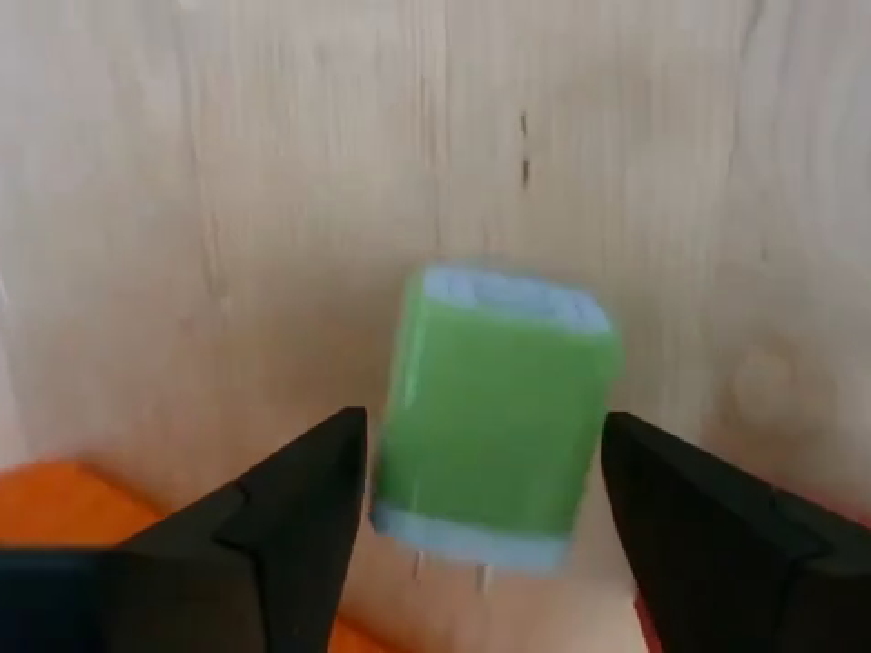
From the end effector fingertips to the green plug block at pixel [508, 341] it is 0.028 m.
